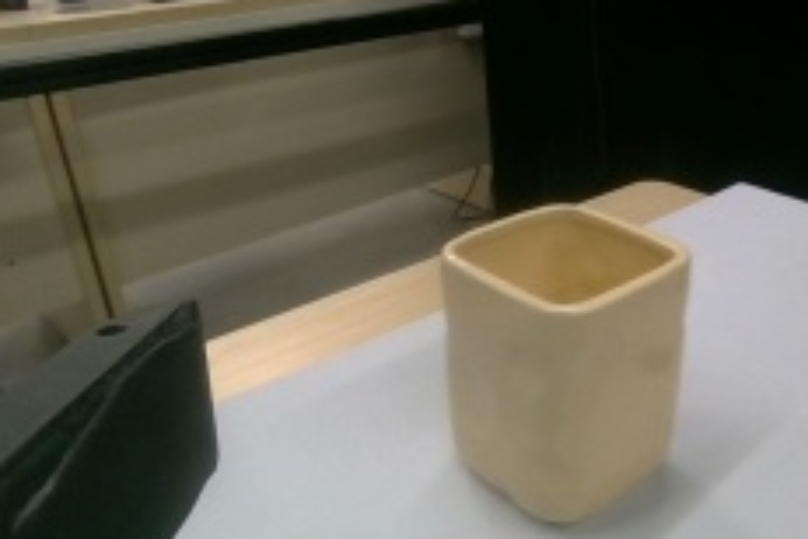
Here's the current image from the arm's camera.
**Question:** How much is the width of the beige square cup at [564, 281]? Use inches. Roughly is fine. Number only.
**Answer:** 4

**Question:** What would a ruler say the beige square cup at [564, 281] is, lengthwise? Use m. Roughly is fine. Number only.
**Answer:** 0.14

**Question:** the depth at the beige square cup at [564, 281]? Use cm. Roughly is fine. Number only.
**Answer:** 37

